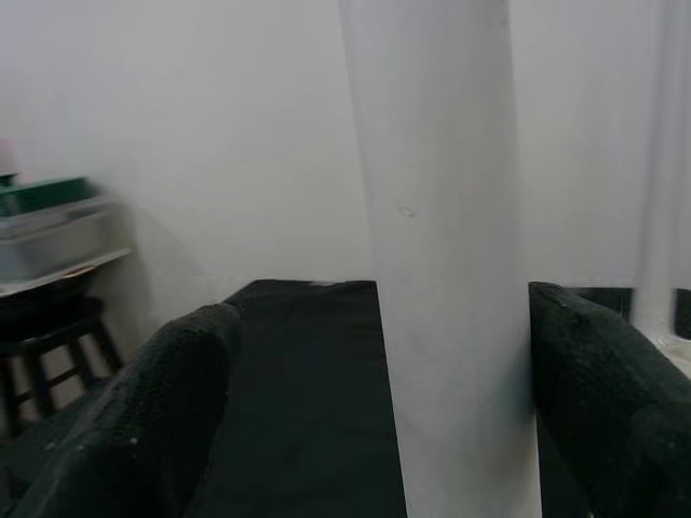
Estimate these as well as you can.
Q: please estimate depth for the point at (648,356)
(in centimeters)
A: 6.5 cm
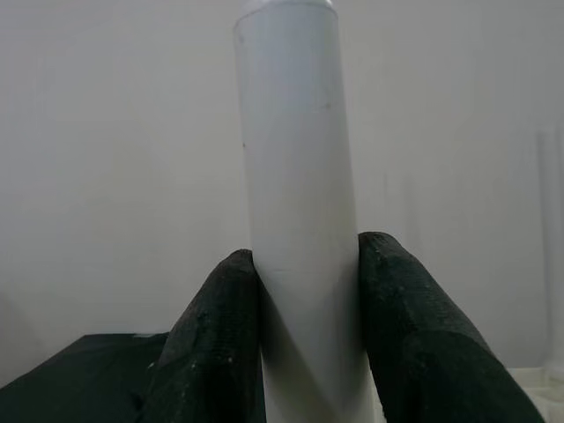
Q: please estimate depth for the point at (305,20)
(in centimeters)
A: 7.6 cm
